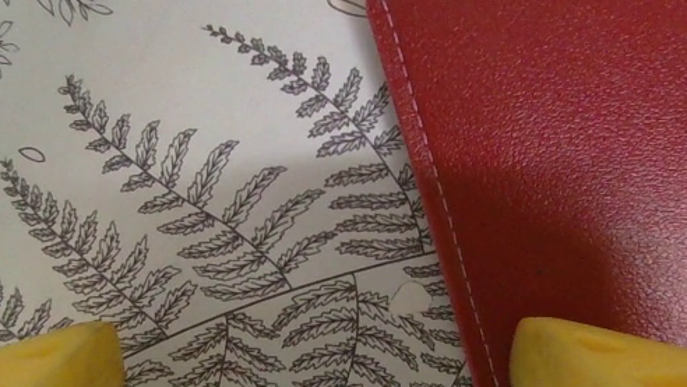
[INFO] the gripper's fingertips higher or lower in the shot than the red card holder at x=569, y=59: lower
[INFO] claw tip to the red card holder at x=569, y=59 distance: 64 millimetres
